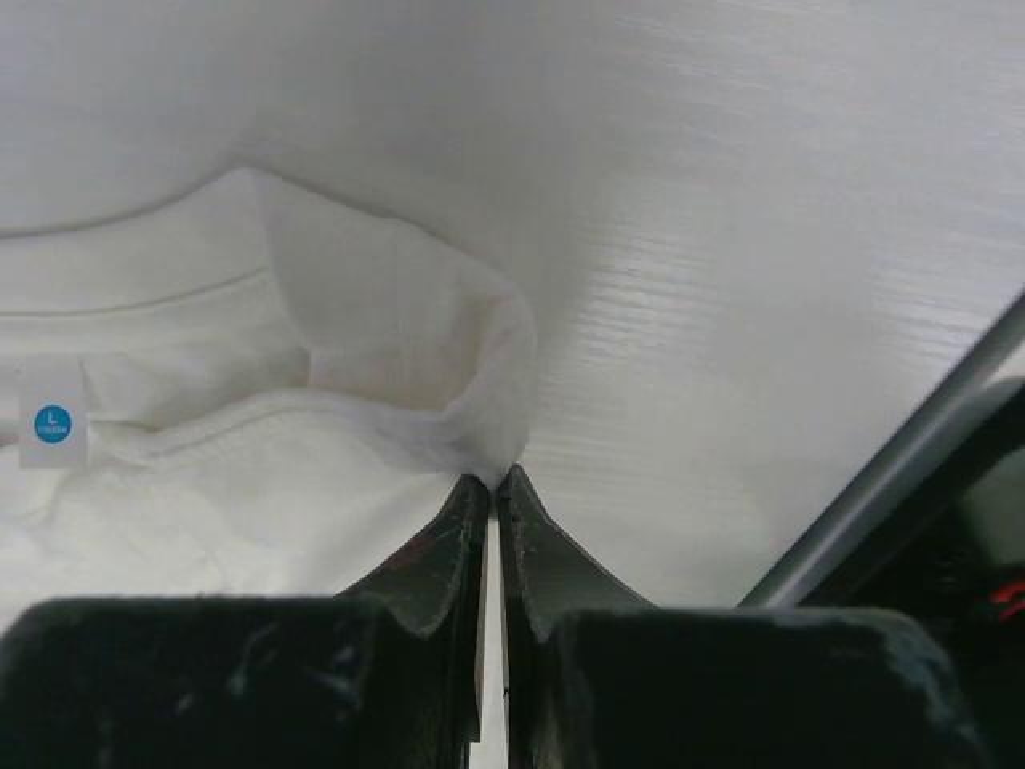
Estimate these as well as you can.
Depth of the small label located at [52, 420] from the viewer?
14 cm from the camera.
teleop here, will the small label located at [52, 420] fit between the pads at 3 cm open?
yes
